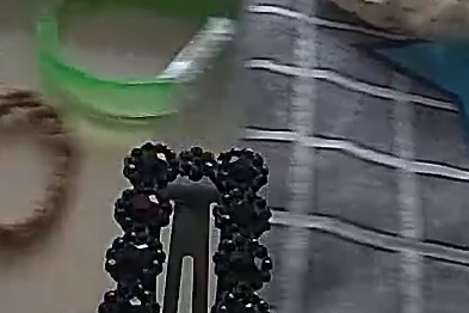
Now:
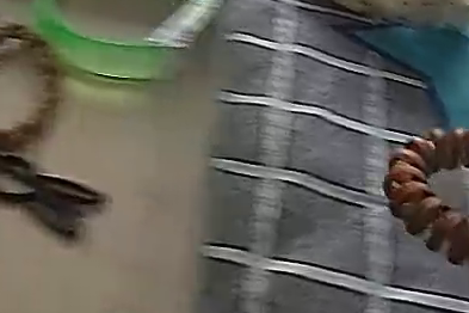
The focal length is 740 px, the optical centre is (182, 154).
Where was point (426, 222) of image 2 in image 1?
moved
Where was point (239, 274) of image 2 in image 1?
out of view
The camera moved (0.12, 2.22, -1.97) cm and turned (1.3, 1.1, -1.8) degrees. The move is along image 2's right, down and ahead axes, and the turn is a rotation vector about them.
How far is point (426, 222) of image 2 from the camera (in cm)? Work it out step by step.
Match in image 1: it moved, so can't triangulate
Depth: about 15.9 cm
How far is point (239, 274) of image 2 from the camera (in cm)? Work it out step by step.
Match in image 1: out of view, so can't triangulate
Depth: about 24.0 cm
